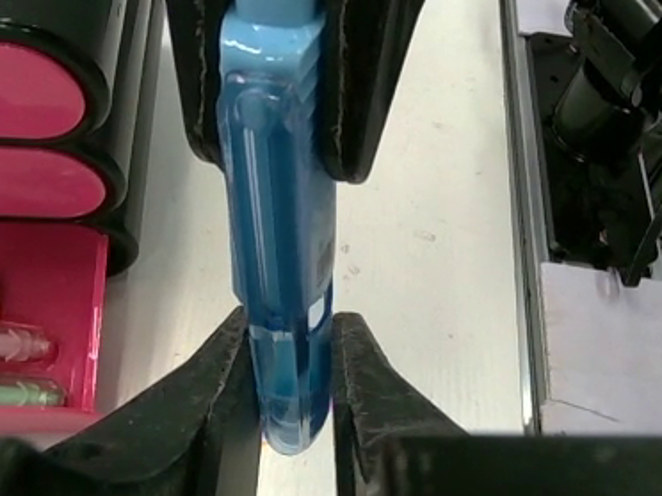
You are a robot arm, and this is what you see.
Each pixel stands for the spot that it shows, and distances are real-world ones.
| the spot at pixel (x=344, y=431)–the spot at pixel (x=609, y=482) distance | 55 mm |
| the spot at pixel (x=369, y=233) z distance from camera | 431 mm |
| the spot at pixel (x=314, y=144) distance from lens | 91 mm |
| far object the spot at pixel (x=602, y=93) vs the spot at pixel (x=344, y=431) | the spot at pixel (x=602, y=93) |
| less depth (the spot at pixel (x=609, y=482) vs the spot at pixel (x=591, y=416)) | the spot at pixel (x=609, y=482) |
| the spot at pixel (x=461, y=347) camera range | 401 mm |
